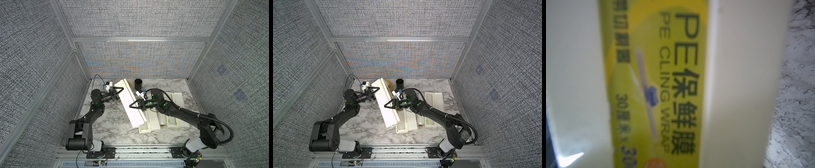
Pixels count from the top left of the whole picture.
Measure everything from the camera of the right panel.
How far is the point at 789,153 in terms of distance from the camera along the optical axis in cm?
17.3

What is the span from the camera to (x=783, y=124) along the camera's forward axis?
0.187 meters

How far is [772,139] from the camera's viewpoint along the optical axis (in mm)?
196

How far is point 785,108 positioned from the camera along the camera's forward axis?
7.41 inches

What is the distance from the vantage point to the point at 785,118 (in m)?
0.187

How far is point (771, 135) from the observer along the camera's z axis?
20.0cm

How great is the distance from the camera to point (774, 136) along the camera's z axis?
0.640 ft

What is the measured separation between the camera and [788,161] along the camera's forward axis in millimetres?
172

